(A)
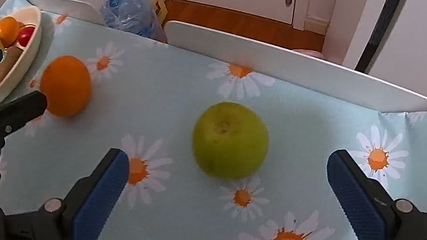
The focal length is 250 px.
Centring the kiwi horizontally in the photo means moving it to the right.
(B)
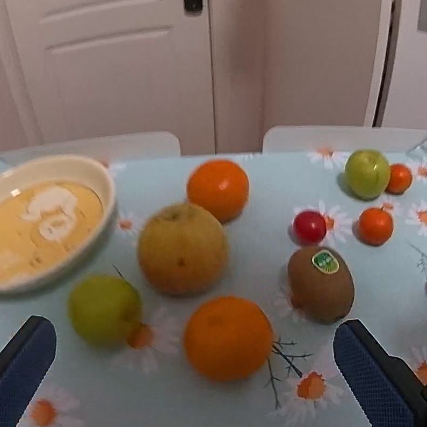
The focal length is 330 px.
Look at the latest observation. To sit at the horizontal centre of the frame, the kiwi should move left.
